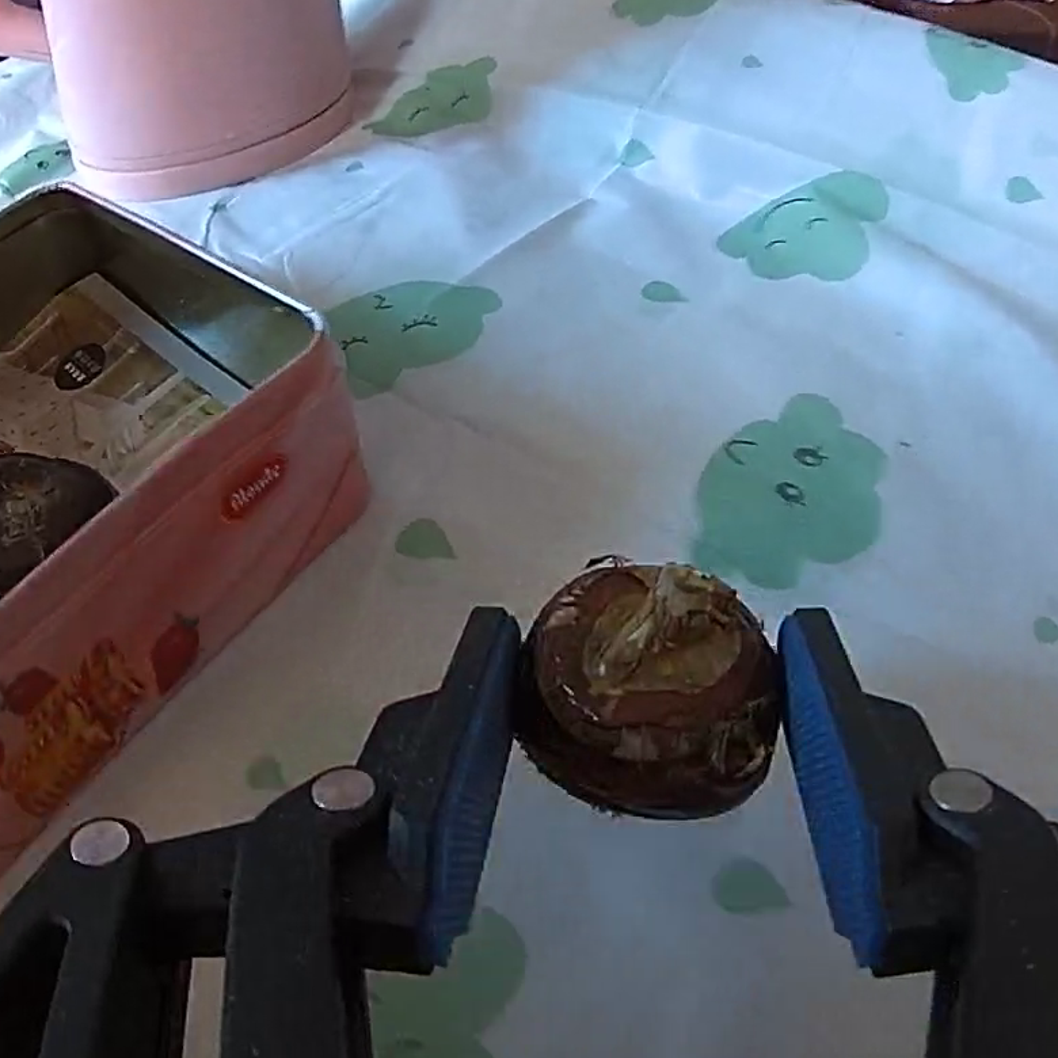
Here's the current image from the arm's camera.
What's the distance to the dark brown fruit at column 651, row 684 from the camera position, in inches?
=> 4.1 inches
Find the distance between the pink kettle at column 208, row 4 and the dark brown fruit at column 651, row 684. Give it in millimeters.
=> 295 millimeters
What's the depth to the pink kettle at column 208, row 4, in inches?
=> 10.1 inches
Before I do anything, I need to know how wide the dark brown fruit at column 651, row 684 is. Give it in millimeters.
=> 36 millimeters
